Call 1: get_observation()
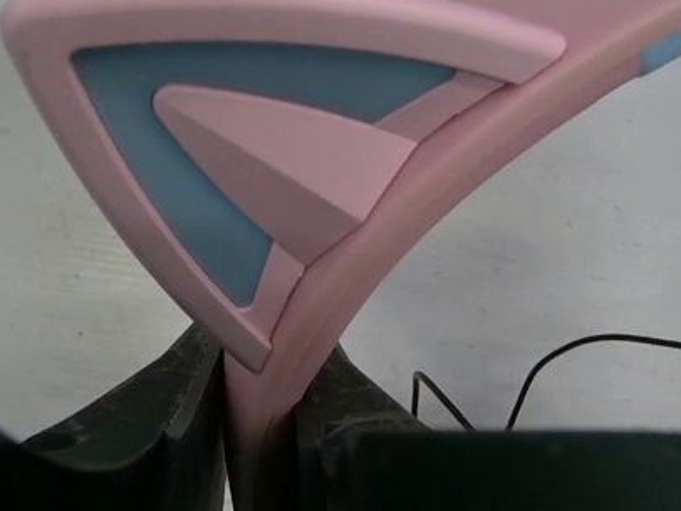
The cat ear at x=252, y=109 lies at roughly 7 cm from the camera.
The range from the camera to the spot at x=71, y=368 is 24 cm.
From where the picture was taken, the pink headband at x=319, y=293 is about 8 cm away.
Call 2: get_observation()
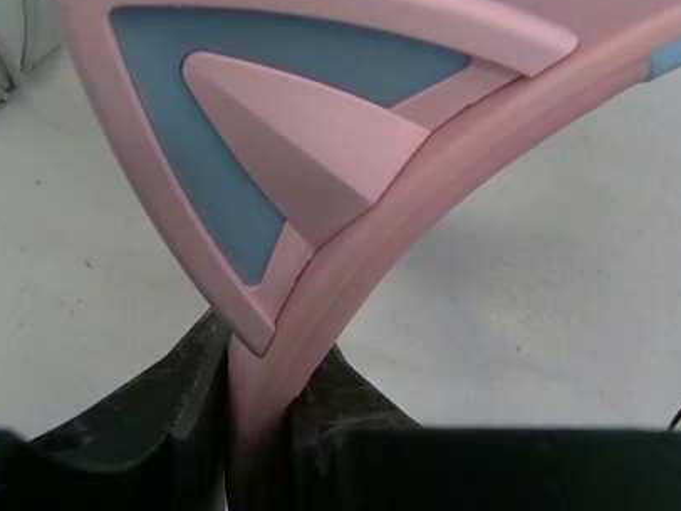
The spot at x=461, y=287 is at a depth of 34 cm.
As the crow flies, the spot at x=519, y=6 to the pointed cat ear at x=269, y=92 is 3 cm.
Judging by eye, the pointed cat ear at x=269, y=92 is 7 cm from the camera.
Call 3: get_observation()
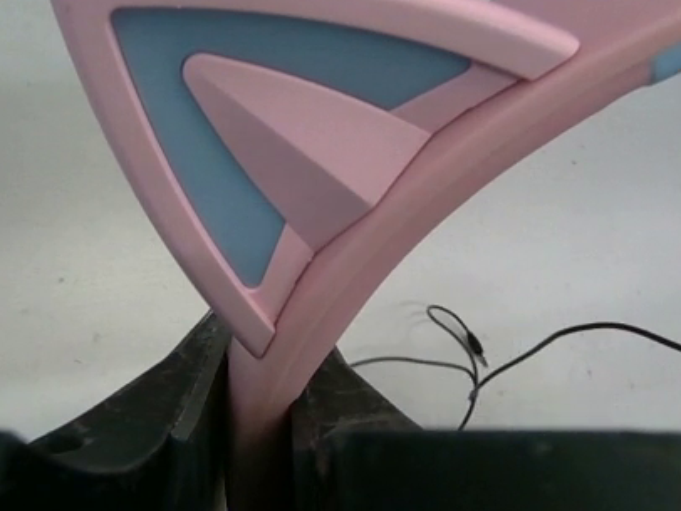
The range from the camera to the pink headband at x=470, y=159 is 7 cm.
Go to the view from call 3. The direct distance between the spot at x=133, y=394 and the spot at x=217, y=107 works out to 4 cm.
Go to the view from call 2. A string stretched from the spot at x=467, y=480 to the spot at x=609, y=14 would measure 6 cm.
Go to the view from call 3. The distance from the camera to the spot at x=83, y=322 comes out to 43 cm.
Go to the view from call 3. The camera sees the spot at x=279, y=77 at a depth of 7 cm.
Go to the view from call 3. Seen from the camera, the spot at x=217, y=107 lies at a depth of 7 cm.
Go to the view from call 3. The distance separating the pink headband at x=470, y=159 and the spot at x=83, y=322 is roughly 40 cm.
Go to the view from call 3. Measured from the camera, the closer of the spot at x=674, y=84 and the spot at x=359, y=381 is the spot at x=359, y=381.
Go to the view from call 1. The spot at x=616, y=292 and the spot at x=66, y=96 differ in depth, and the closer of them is the spot at x=66, y=96.
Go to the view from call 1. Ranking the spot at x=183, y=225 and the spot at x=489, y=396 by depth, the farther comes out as the spot at x=489, y=396.
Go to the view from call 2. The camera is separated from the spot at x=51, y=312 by 31 cm.
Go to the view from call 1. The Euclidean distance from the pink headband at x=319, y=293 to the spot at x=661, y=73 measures 34 cm.
